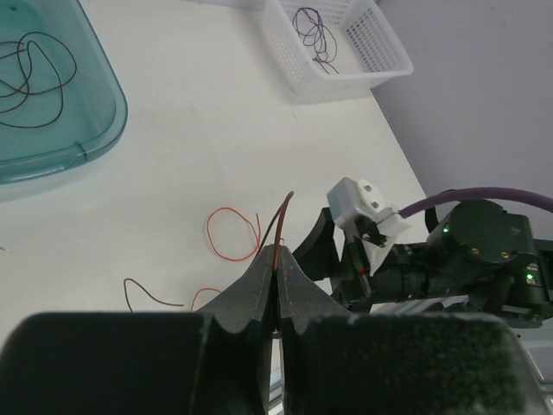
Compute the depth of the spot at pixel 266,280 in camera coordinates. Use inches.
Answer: About 4.0in.
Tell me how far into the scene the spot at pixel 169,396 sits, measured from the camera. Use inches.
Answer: About 1.2in.
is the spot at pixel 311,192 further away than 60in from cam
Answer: No.
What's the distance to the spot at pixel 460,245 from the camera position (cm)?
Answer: About 26.3cm.
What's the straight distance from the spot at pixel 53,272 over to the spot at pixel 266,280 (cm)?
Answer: About 40.5cm.
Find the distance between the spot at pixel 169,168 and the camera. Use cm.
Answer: About 52.5cm.
